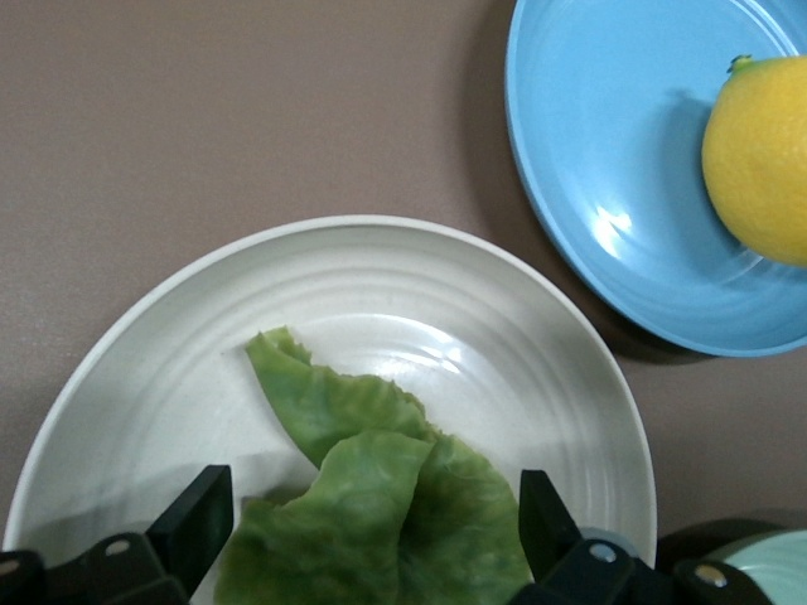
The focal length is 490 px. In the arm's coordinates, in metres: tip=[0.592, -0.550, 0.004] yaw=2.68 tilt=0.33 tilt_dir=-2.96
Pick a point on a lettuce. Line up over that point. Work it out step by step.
Lettuce: at (366, 492)
Going straight down, the gripper lands at: (376, 492)
Offset right in the image ≈ -0.006 m
Offset up in the image ≈ 0.006 m
Image right, in the arm's axes = (cos(yaw), sin(yaw)) = (cos(2.68), sin(2.68)) = (-0.895, 0.445)
Image up, in the arm's axes = (-sin(yaw), cos(yaw)) = (-0.445, -0.895)
Move = offset right × image right + offset up × image up = -0.006 × (-0.895, 0.445) + 0.006 × (-0.445, -0.895) = (0.003, -0.008) m
Goal = tip + move = (0.592, -0.550) + (0.003, -0.008) = (0.595, -0.558) m
Length of the move = √(0.003² + (-0.008)²) = 0.009 m
Lined up before the move (within 0.02 m)? 0.009 < 0.02, so yes
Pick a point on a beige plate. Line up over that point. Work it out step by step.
Beige plate: at (164, 366)
Going straight down, the gripper lands at: (376, 492)
Offset right in the image ≈ -0.064 m
Offset up in the image ≈ 0.044 m
Image right, in the arm's axes = (cos(yaw), sin(yaw)) = (cos(2.68), sin(2.68)) = (-0.895, 0.445)
Image up, in the arm's axes = (-sin(yaw), cos(yaw)) = (-0.445, -0.895)
Move = offset right × image right + offset up × image up = -0.064 × (-0.895, 0.445) + 0.044 × (-0.445, -0.895) = (0.038, -0.068) m
Goal = tip + move = (0.592, -0.550) + (0.038, -0.068) = (0.630, -0.618) m
Length of the move = √(0.038² + (-0.068)²) = 0.078 m
Lined up before the move (within 0.02 m)? 0.078 ≥ 0.02, so no
